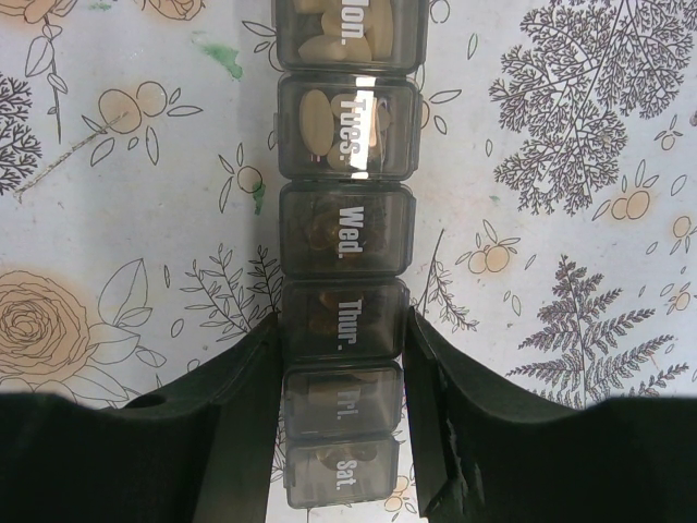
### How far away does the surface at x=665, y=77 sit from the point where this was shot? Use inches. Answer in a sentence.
The surface at x=665, y=77 has a depth from the camera of 5.9 inches.

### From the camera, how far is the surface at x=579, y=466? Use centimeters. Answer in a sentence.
The surface at x=579, y=466 is at a depth of 4.2 centimeters.

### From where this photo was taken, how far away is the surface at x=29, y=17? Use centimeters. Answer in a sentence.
From the viewpoint of this photo, the surface at x=29, y=17 is 11.6 centimeters away.

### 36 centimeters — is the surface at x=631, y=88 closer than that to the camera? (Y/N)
Y.

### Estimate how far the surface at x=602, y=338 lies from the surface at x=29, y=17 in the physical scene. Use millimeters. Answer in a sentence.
The surface at x=602, y=338 lies at a distance from the surface at x=29, y=17 of about 226 millimeters.

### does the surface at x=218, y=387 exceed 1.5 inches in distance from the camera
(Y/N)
Y.

